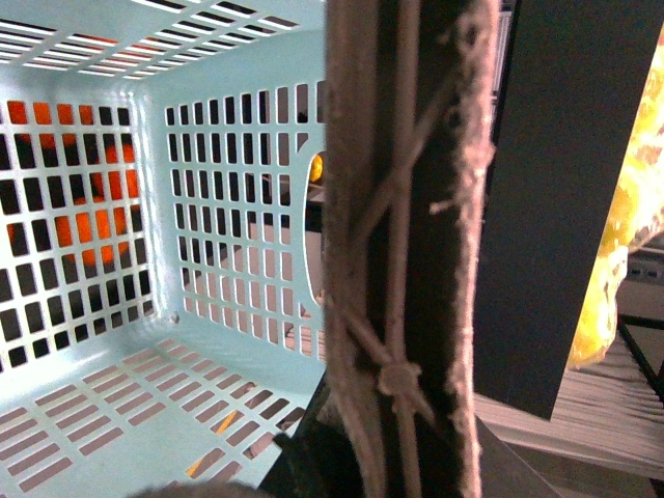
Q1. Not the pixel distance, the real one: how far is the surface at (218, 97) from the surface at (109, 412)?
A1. 23.1 centimetres

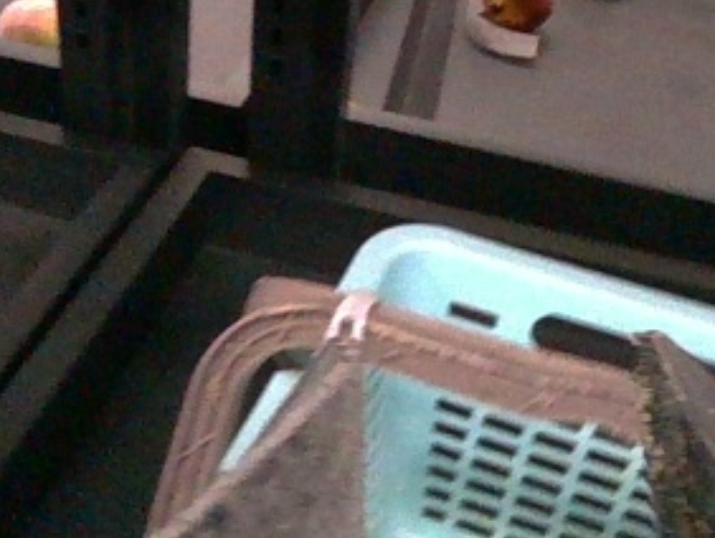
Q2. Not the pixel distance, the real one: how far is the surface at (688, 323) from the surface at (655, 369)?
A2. 39.4 centimetres

